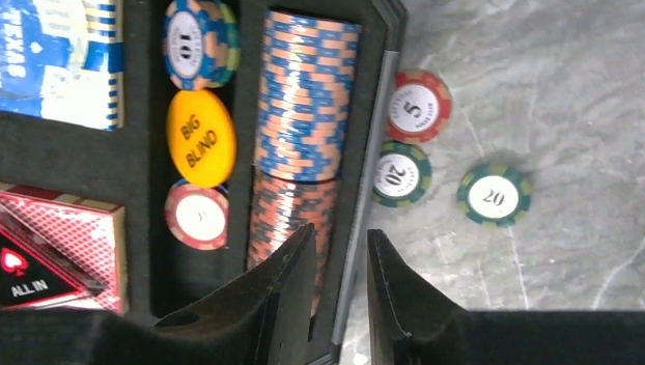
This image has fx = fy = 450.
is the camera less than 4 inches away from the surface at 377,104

no

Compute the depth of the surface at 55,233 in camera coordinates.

~9.4 inches

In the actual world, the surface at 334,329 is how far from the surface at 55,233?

~6.0 inches

